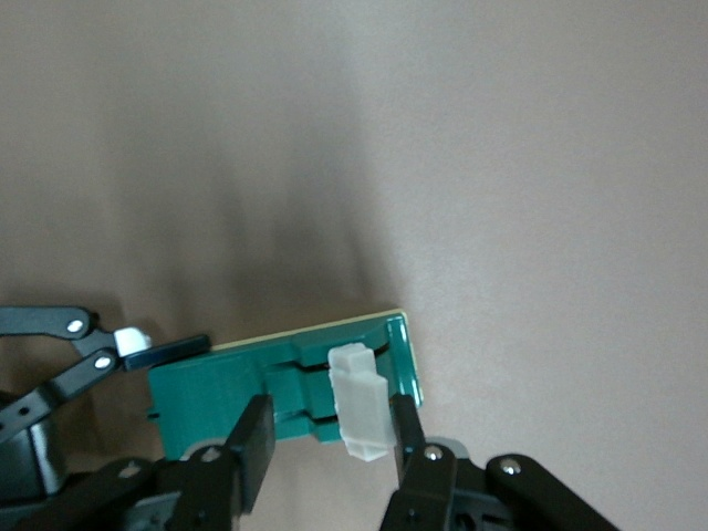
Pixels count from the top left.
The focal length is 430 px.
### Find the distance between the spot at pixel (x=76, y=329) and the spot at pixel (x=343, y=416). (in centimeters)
11.8

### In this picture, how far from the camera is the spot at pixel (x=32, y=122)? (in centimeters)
22.0

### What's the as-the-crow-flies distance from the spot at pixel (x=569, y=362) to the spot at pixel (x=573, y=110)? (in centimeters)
12.9

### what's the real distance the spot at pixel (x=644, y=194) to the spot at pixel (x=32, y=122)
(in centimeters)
31.8

